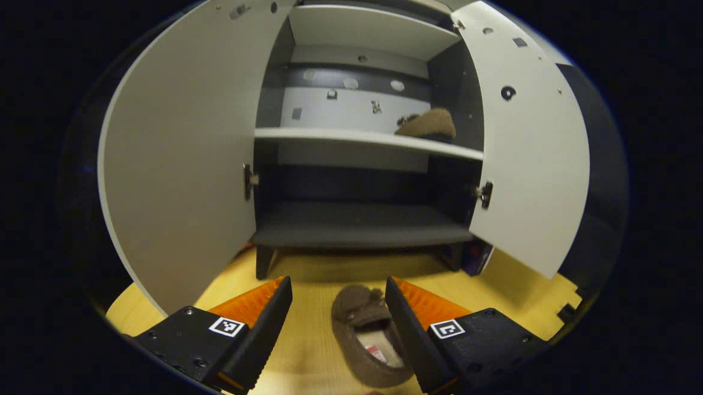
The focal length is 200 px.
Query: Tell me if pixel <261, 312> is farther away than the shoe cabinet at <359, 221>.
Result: No
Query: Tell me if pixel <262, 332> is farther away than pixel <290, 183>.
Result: No
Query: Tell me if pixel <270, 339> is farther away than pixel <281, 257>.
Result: No
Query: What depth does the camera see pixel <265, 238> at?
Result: 28.7 cm
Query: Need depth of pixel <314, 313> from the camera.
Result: 26.1 cm
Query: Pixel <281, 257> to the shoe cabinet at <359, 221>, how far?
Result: 21.3 cm
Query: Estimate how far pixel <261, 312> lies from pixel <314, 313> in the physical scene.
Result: 22.6 cm
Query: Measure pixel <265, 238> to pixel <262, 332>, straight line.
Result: 23.8 cm
